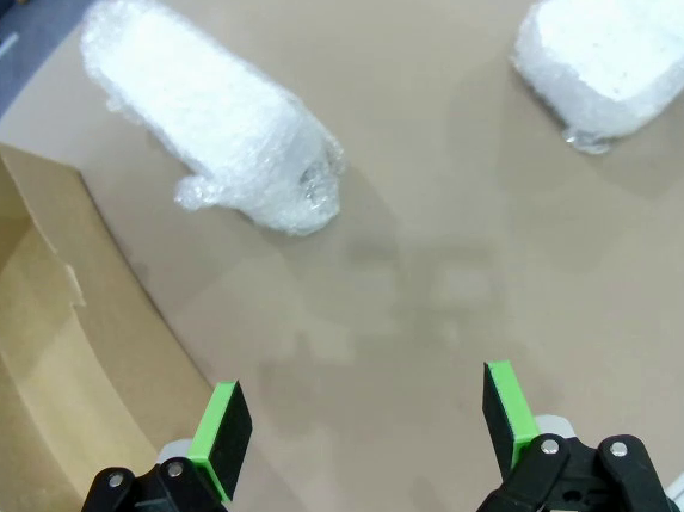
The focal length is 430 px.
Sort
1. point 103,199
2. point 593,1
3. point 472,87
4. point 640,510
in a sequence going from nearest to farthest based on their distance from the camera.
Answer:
point 640,510 < point 593,1 < point 472,87 < point 103,199

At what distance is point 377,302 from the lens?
0.249m

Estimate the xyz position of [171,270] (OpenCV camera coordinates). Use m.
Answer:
(-0.114, 0.009, 0.275)

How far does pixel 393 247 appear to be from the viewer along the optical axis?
24.9 cm

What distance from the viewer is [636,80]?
0.174m

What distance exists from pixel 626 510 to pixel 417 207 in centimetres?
20.1

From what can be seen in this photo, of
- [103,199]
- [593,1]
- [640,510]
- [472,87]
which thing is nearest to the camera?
[640,510]

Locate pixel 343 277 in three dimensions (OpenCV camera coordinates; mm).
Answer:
(1, 13, 254)

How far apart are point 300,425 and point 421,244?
5.22 inches

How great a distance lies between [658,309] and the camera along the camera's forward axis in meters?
0.216

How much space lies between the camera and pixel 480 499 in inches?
9.05

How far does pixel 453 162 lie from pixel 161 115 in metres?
0.163

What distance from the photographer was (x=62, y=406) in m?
0.287

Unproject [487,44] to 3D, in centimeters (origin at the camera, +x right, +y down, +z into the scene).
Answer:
(9.3, -13.7, 24.6)

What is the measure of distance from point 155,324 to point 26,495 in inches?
7.66

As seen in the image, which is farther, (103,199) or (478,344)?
(103,199)

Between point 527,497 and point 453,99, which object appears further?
point 453,99

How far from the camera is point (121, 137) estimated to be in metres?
0.292

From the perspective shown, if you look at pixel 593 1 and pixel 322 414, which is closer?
pixel 593 1

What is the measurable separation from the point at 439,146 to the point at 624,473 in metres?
0.208

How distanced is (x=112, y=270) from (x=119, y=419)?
113mm

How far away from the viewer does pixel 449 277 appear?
0.795 feet

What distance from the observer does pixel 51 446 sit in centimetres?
28.8
